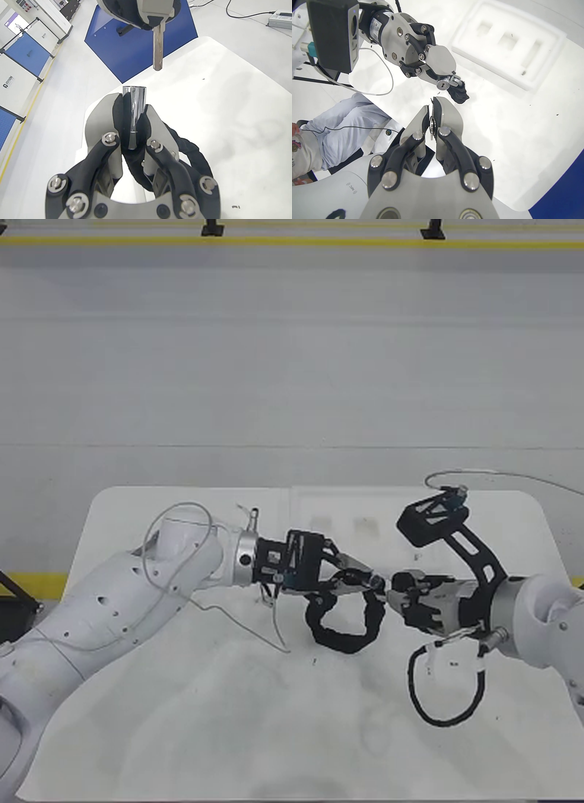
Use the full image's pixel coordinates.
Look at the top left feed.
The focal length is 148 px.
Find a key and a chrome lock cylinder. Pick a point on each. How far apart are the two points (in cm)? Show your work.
Key: at (158, 47), depth: about 10.5 cm
Chrome lock cylinder: at (134, 103), depth: about 11.2 cm
Difference in the image plane: about 4.3 cm
Depth difference = 11.2 - 10.5 = 0.7 cm
Total distance = sqrt(difference in the image plane^2 + depth difference^2) = sqrt(4.3^2 + 0.7^2) = 4.4 cm
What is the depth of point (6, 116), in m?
2.818
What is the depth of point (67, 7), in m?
6.098
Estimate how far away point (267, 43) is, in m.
1.062
